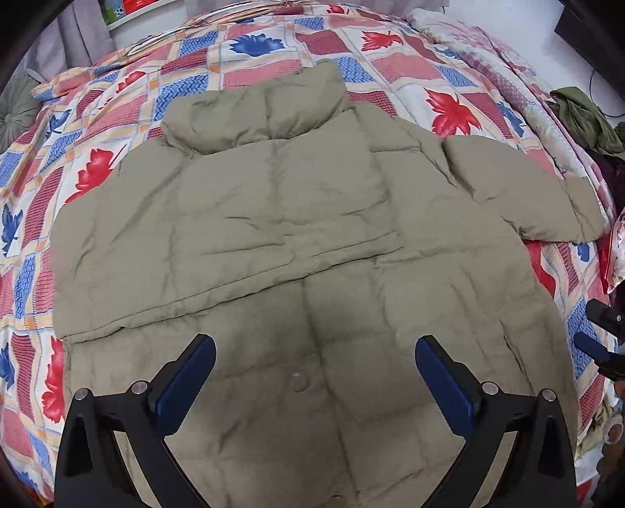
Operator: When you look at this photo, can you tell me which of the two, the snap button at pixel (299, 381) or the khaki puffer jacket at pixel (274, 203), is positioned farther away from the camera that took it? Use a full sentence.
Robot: Seen from the camera, of the snap button at pixel (299, 381) and the khaki puffer jacket at pixel (274, 203) the further one is the khaki puffer jacket.
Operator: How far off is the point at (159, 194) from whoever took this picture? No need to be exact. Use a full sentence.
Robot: The point at (159, 194) is at a depth of 188 mm.
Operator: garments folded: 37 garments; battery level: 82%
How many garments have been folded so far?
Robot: 37 garments have been folded so far.
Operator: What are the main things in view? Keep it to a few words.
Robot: Puffer jacket, patterned bedding, black gripper fingers
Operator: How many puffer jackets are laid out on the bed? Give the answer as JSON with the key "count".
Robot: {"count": 1}
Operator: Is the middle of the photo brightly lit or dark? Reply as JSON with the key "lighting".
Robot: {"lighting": "bright"}
